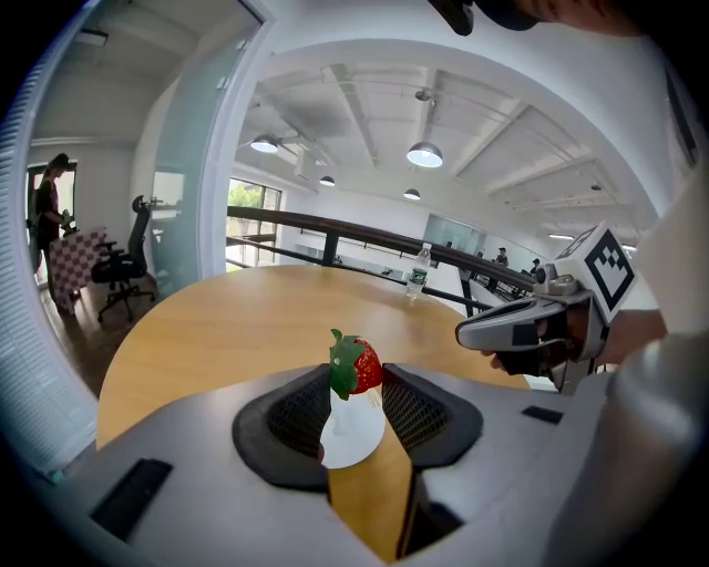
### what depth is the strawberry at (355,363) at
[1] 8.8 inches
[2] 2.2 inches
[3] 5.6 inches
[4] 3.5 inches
4

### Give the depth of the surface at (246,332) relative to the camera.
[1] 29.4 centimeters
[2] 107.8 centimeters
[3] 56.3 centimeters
1

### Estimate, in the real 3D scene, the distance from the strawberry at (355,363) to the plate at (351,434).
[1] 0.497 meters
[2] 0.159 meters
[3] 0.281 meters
2

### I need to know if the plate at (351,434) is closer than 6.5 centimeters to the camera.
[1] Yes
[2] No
2

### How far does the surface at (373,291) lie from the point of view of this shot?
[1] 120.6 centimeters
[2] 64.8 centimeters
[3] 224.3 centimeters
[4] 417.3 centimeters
2

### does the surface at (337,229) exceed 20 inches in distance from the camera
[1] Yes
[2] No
1

